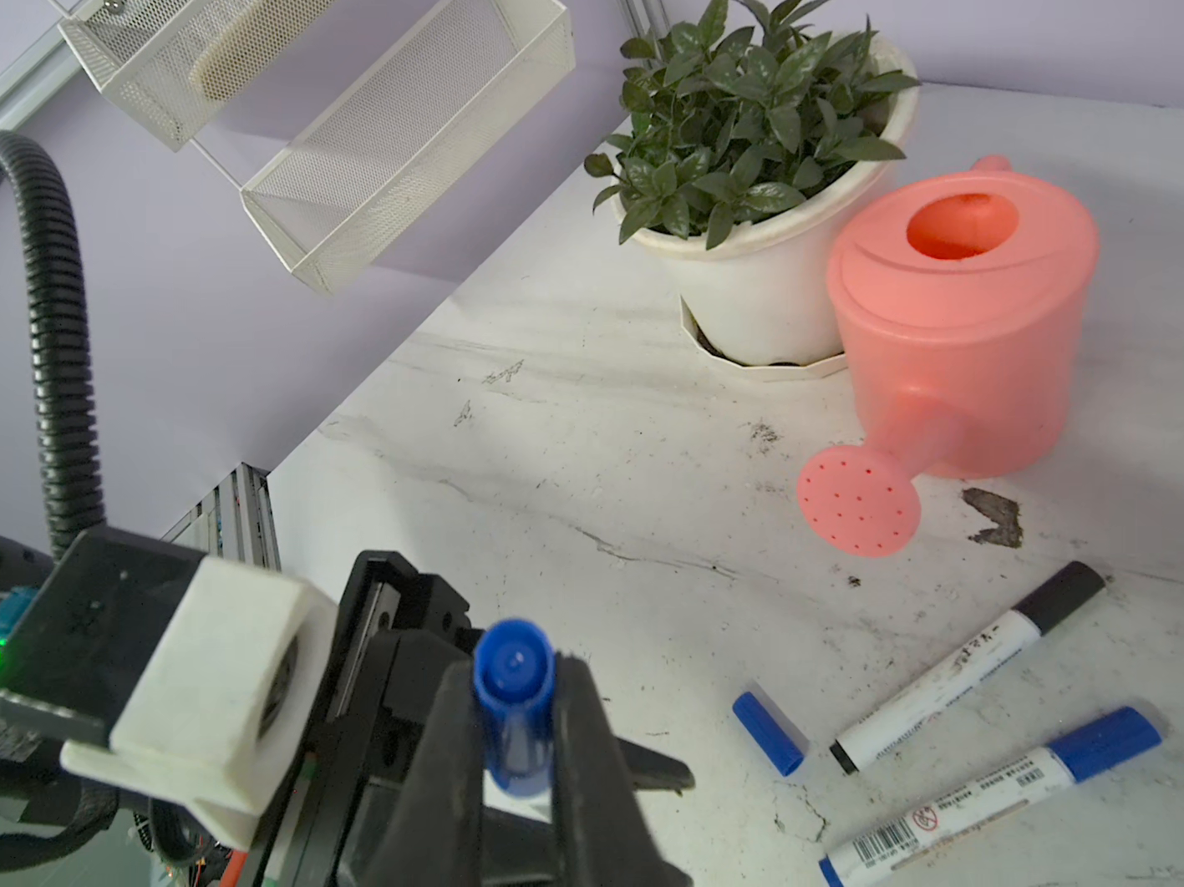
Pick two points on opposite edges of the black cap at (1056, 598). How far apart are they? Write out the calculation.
True size ~ 3.4 cm
Endpoints: (1030, 620), (1093, 570)
Size in pixels = sqrt((1093 - 1030)**2 + (620 - 570)**2) = 80 px
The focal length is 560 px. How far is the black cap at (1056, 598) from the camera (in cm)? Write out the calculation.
Distance = focal length * true size / size in pixels = 560 * 3.4 / 80 = 23.8 cm
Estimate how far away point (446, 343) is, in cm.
63.3
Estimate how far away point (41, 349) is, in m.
0.112
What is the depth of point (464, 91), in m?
0.593
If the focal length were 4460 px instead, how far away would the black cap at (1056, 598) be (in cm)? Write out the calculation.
Distance = focal length * true size / size in pixels = 4460 * 3.4 / 80 = 189.6 cm
